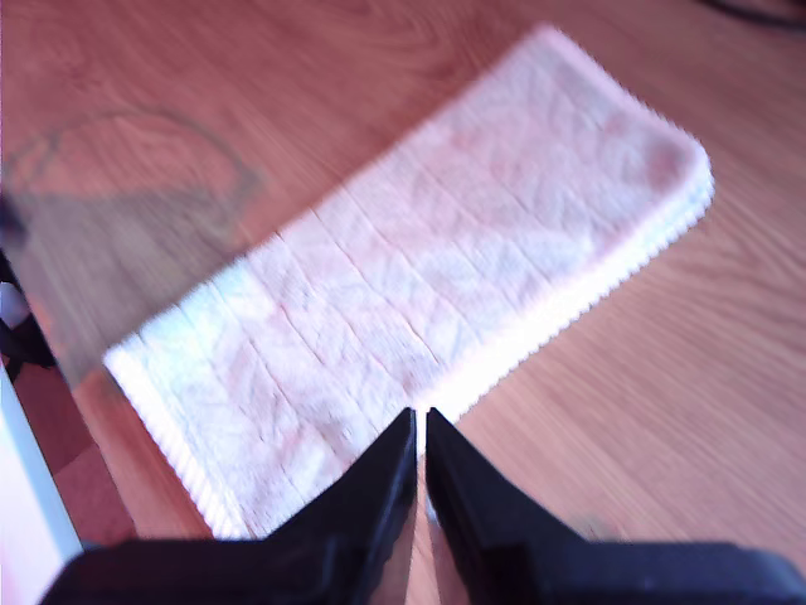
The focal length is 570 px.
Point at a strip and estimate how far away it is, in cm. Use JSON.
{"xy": [416, 289], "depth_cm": 26.9}
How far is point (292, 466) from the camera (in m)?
0.239
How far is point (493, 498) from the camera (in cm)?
8.9
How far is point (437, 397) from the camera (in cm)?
24.3
